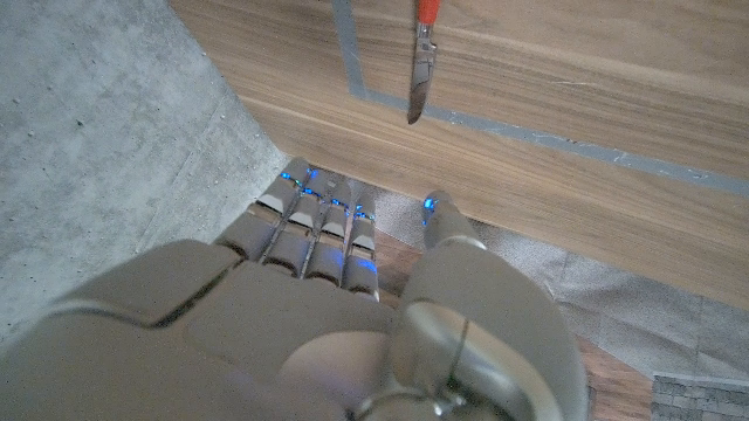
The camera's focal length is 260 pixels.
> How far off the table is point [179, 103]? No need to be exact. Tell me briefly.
Relative to the table, the height of point [179, 103] is 3 in.
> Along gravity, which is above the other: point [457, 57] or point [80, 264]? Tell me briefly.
The one that's higher is point [80, 264].
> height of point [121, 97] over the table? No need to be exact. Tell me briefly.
Measured up from the table, point [121, 97] is at 4 in.
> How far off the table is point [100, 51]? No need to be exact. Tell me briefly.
Point [100, 51] is 3 in above the table.
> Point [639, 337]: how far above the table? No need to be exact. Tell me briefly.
Measured up from the table, point [639, 337] is at 4 in.
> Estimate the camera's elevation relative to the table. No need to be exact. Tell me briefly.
The camera is 8 in above the table.
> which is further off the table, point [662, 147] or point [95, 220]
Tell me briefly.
Of point [662, 147] and point [95, 220], point [95, 220] is higher.
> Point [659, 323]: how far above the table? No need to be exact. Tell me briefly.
Point [659, 323] is 2 in above the table.
